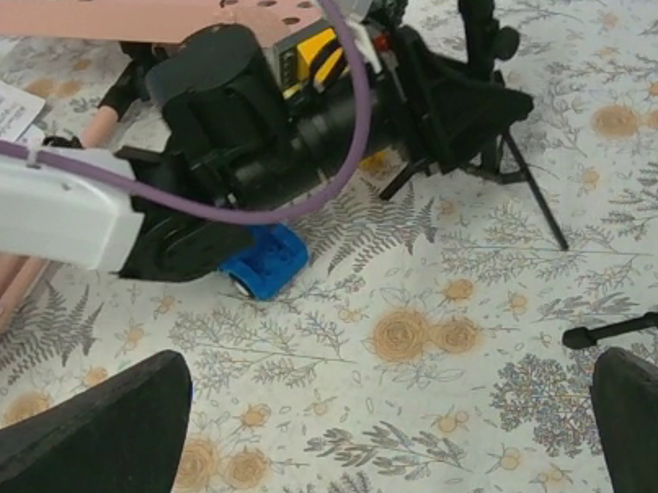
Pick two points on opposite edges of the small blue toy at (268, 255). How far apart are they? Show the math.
Physical span ≈ 5.8 cm
Endpoints: (239, 285), (292, 232)
Apparent span = √((292 - 239)² + (285 - 232)²) = 75 px
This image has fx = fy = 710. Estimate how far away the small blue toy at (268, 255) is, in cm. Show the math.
Depth = focal length · physical span / apparent span = 710 · 5.8 / 75 = 54.9 cm
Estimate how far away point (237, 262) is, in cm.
54.1
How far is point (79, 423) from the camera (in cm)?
10.0
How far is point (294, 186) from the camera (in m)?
0.452
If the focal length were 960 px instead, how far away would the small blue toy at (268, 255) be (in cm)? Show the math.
Depth = focal length · physical span / apparent span = 960 · 5.8 / 75 = 74.2 cm
